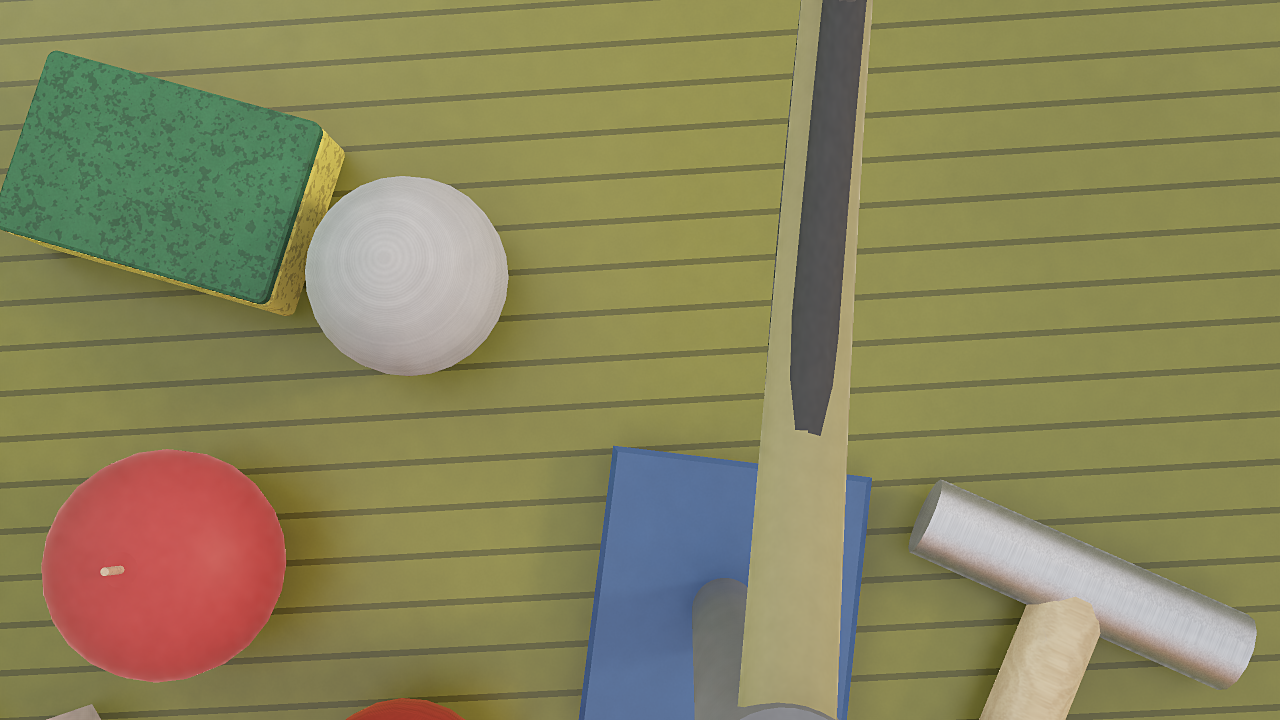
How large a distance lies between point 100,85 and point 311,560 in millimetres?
180

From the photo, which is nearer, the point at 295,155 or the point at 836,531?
the point at 836,531

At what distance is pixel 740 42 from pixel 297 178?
166mm

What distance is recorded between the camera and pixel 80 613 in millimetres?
382

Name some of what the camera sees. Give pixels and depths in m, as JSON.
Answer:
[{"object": "sponge", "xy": [170, 182], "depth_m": 0.428}, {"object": "hammer", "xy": [1073, 605], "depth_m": 0.410}]

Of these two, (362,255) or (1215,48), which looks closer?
(362,255)

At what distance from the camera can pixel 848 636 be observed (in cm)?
42.1

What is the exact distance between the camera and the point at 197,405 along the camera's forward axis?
0.454 metres

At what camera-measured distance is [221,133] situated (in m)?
0.429

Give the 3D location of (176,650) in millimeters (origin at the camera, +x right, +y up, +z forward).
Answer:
(-142, -89, 387)

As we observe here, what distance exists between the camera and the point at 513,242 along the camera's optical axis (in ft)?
1.496

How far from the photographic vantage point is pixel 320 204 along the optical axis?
44.9cm

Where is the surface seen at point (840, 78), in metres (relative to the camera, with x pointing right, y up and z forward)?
(0.034, 0.047, 0.211)

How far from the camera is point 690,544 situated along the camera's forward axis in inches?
16.81

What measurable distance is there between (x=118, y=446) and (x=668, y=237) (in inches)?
8.35

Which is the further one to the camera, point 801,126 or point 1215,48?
point 1215,48

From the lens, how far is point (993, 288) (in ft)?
1.468

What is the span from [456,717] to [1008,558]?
18.7 cm
